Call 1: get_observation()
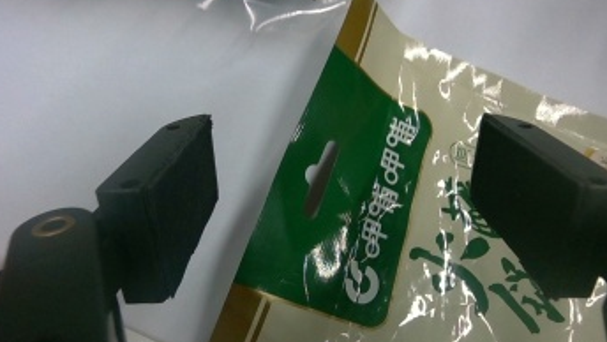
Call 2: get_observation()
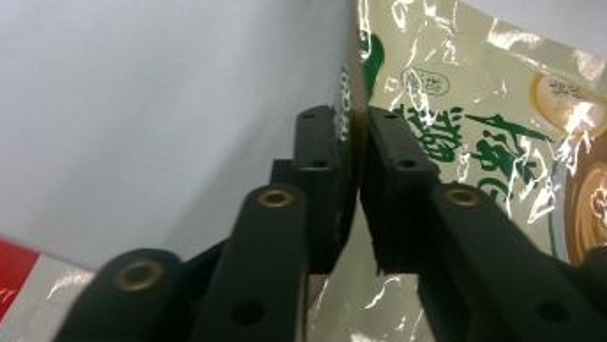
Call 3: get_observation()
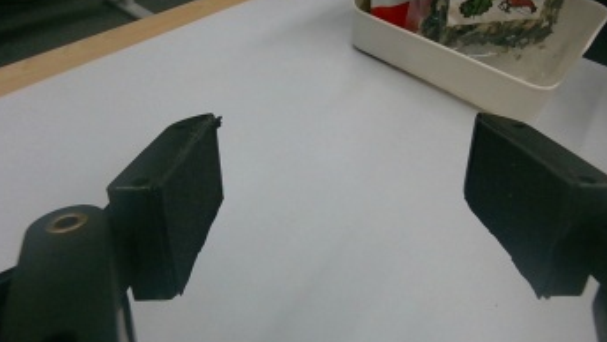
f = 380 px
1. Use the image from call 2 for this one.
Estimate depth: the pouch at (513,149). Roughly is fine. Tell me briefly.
The estimated depth of the pouch at (513,149) from the camera is 127 millimetres.
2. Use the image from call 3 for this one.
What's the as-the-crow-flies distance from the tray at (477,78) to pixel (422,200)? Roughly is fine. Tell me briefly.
The direct distance between the tray at (477,78) and pixel (422,200) works out to 149 millimetres.
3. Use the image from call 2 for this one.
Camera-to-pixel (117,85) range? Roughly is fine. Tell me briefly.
Pixel (117,85) has a depth from the camera of 115 millimetres.
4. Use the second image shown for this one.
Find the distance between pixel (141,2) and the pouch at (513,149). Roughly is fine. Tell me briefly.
The distance separating pixel (141,2) and the pouch at (513,149) is roughly 131 millimetres.
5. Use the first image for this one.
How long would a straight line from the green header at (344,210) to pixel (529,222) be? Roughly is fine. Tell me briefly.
The actual distance between the green header at (344,210) and pixel (529,222) is close to 50 millimetres.
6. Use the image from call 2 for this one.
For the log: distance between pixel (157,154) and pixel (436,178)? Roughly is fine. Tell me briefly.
The distance separating pixel (157,154) and pixel (436,178) is roughly 78 millimetres.
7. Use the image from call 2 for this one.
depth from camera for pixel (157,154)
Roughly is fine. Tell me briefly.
Pixel (157,154) has a depth from the camera of 113 millimetres.
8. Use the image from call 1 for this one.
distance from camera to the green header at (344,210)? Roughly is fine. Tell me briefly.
Looking through the camera, the green header at (344,210) is about 116 millimetres away.
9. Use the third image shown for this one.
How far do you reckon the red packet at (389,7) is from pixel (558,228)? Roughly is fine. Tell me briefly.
The red packet at (389,7) and pixel (558,228) are 363 millimetres apart.
